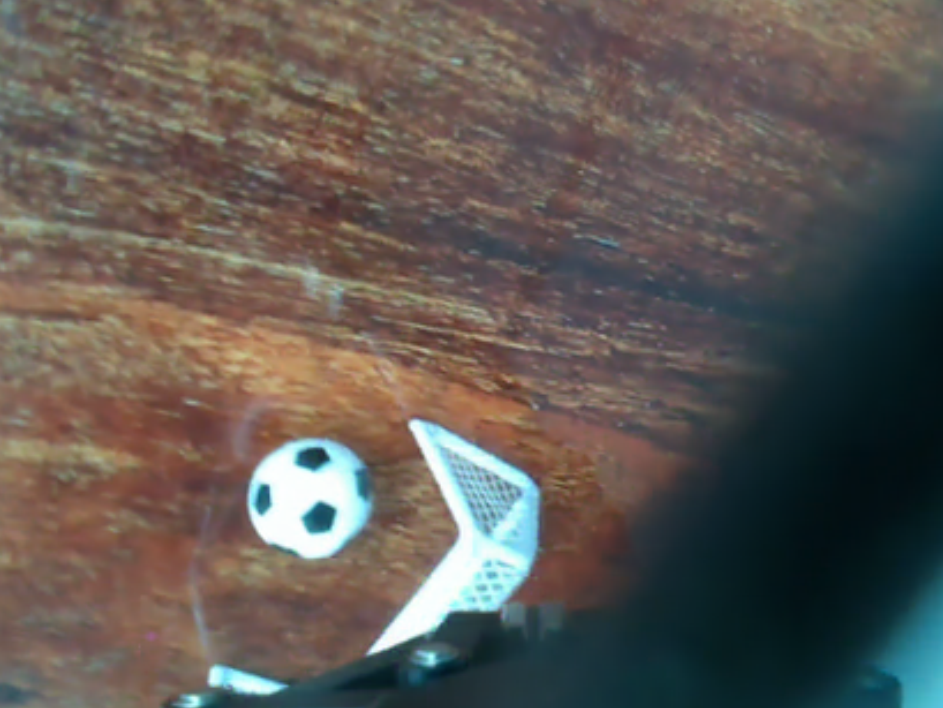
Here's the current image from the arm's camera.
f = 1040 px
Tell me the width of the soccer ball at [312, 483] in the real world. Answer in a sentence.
The true width of the soccer ball at [312, 483] is 1.4 inches.
